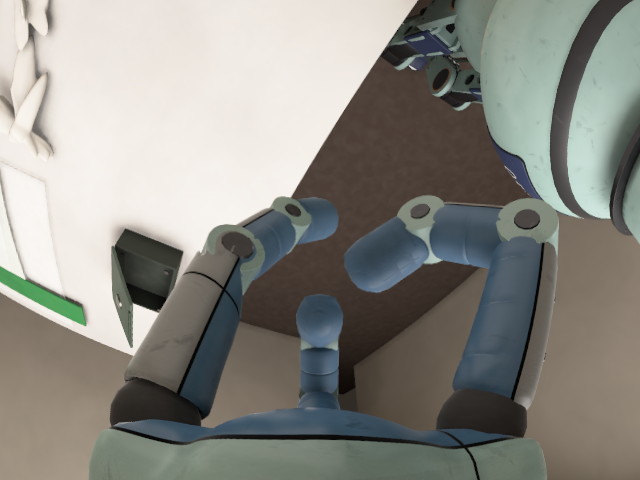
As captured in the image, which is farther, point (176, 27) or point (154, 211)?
point (154, 211)

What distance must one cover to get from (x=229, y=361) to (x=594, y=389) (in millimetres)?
1988

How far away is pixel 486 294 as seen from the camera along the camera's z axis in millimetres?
62

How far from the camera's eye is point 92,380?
1.215 metres

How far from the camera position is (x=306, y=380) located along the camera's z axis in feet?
0.416

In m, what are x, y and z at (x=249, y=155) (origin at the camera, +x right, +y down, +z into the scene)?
(-0.104, -0.124, 0.430)

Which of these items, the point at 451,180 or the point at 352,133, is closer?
the point at 352,133

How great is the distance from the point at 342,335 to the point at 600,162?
213.2cm

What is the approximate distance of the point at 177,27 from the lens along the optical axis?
29.6cm

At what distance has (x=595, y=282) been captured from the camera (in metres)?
0.992

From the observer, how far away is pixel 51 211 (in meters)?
0.472

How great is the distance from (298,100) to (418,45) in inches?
12.09

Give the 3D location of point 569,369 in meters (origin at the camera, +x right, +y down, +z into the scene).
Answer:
(1.122, 0.582, 0.964)

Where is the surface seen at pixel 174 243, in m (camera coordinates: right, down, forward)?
(-0.279, 0.007, 0.541)

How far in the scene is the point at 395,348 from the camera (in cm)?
215.4

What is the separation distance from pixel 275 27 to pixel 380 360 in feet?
7.706

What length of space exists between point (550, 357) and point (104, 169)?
1.735 metres

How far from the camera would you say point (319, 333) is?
0.109 metres

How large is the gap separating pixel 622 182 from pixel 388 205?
1.255 m

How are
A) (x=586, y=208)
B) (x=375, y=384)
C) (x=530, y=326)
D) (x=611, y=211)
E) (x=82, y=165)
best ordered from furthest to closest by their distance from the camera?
1. (x=375, y=384)
2. (x=82, y=165)
3. (x=586, y=208)
4. (x=611, y=211)
5. (x=530, y=326)

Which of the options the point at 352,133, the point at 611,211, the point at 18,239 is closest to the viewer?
the point at 611,211

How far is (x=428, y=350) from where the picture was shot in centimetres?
185.0
